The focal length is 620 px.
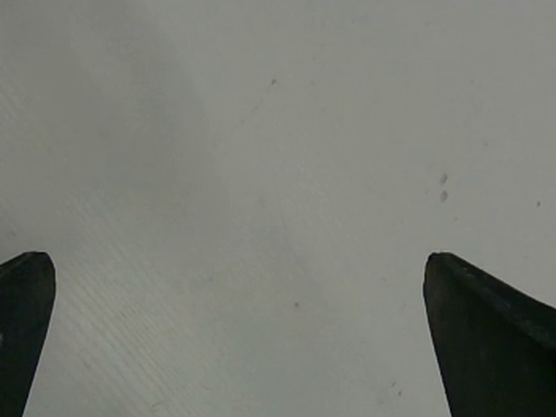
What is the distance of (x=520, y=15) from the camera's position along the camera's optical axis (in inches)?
18.11

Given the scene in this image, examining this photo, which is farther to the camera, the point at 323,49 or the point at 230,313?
the point at 323,49

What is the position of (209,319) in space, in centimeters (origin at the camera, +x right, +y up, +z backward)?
(-3.5, -5.7, -31.7)

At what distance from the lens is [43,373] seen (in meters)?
0.274

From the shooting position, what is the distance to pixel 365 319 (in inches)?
14.55

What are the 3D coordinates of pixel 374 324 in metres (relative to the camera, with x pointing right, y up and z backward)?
(0.058, -0.069, -0.373)

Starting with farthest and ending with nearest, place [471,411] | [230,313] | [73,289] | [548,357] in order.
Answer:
[230,313] > [73,289] > [471,411] > [548,357]

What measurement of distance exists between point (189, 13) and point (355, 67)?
11.0 centimetres

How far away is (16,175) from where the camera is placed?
0.272m

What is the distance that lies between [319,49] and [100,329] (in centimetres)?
19.8

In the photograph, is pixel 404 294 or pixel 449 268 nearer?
pixel 449 268

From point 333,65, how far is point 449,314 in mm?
255

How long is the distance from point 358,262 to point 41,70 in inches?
8.03

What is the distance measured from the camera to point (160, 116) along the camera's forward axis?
0.308 metres

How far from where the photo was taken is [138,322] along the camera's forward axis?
29.8 centimetres

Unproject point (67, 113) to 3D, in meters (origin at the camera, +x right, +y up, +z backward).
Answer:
(-0.098, 0.044, -0.284)

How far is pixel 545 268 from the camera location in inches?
18.15

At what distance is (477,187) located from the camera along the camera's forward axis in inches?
16.76

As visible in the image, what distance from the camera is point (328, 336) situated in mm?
356

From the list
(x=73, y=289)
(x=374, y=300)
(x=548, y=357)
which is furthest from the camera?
(x=374, y=300)

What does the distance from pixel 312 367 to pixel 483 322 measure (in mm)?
246

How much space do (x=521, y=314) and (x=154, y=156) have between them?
231mm

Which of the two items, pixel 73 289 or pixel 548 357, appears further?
pixel 73 289
